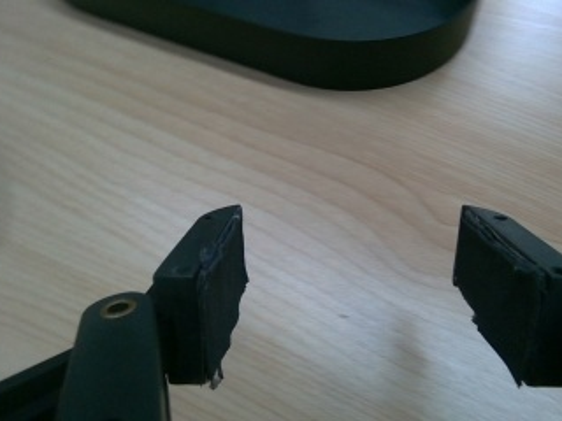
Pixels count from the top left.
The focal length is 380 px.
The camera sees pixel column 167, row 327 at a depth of 0.069 m.
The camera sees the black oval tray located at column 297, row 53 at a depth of 0.186 m.
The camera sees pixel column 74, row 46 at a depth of 0.235 m.
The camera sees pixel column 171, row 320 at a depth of 0.069 m.
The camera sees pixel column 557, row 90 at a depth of 0.182 m.
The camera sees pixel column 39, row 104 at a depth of 0.212 m.
